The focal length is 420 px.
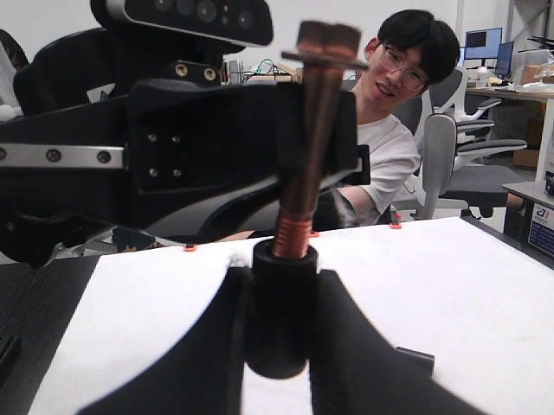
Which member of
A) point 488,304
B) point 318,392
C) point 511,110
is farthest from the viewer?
point 511,110

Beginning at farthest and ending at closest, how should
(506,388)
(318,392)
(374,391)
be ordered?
1. (506,388)
2. (318,392)
3. (374,391)

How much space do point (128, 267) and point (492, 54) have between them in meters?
4.42

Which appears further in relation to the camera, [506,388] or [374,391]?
[506,388]

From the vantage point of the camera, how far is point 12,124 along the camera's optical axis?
128 mm

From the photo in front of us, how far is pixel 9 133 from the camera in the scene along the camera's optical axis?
0.13 meters

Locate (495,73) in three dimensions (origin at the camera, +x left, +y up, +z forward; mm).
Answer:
(-1896, 1013, 3770)

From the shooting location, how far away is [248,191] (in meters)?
0.12

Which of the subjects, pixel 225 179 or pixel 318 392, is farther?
pixel 225 179

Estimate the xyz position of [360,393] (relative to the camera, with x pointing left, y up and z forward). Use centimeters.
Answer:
(-1.2, -3.1, 6.4)

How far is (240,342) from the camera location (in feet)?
0.26

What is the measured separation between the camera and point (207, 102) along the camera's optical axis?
11.8cm

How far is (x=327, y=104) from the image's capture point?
0.10 meters

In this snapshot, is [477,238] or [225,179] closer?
[225,179]

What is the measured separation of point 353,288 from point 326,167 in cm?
44.5

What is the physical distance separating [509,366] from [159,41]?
1.301 feet

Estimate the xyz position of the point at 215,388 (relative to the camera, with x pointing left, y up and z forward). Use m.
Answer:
(0.010, -0.031, 0.065)

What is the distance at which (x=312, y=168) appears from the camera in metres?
0.10

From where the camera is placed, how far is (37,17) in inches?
121.09

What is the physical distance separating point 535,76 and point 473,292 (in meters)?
3.28

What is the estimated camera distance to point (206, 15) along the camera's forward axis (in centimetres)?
16.5

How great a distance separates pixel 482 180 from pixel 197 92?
7.163 ft
